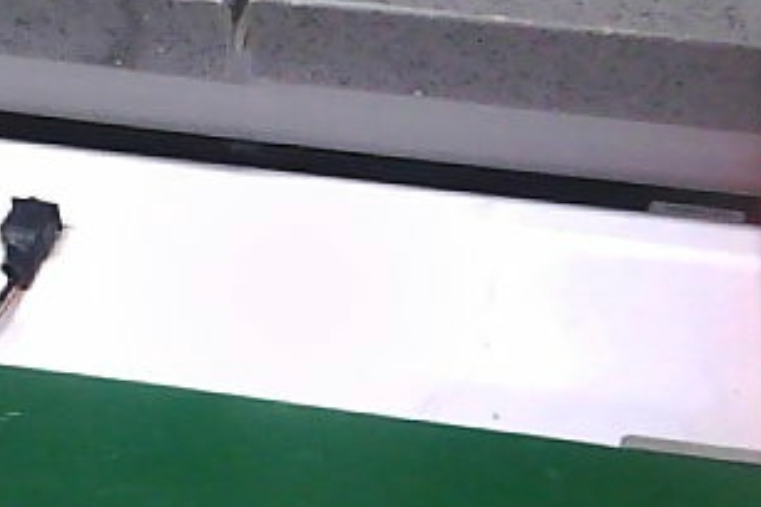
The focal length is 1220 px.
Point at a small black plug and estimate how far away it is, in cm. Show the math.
Pixel: (31, 229)
Edge pixels: (7, 274), (44, 201)
Apparent size = √((44 − 7)² + (274 − 201)²) = 82 px
Physical size ≈ 3.6 cm
Depth = focal length × physical size / apparent size = 1220 × 3.6 / 82 = 53.6 cm
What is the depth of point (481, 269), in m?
0.499
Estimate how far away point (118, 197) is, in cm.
53.4
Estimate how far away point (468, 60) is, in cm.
46.9
